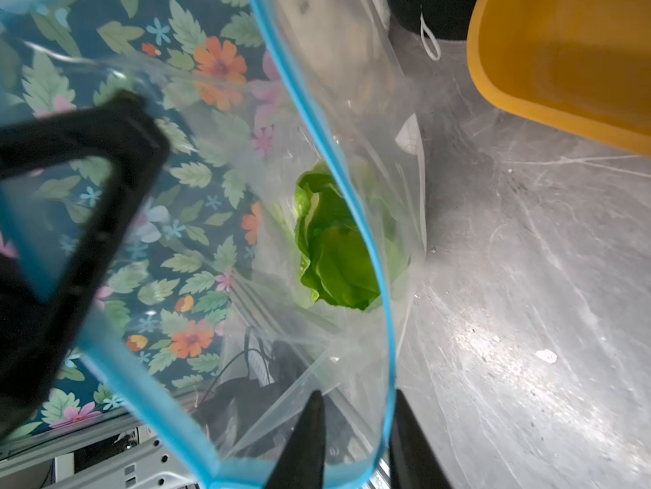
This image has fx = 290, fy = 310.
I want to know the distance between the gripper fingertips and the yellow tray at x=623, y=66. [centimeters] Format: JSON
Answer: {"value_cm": 24.5}
